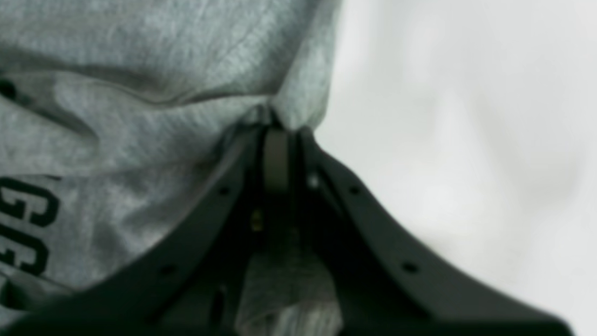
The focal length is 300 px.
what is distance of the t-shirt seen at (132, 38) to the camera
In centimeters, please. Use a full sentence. The camera is separated from the t-shirt seen at (132, 38) by 11.3 centimeters.
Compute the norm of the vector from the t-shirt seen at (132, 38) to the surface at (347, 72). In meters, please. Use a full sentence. The actual distance between the t-shirt seen at (132, 38) and the surface at (347, 72) is close to 0.085 meters.
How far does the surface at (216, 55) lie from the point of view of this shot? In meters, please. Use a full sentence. The distance from the camera to the surface at (216, 55) is 0.113 meters.
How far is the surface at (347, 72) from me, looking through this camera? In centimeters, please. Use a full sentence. From the lens, the surface at (347, 72) is about 11.7 centimeters away.
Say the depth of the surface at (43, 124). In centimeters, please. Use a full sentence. The camera is separated from the surface at (43, 124) by 11.4 centimeters.
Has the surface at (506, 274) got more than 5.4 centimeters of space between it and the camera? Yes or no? Yes
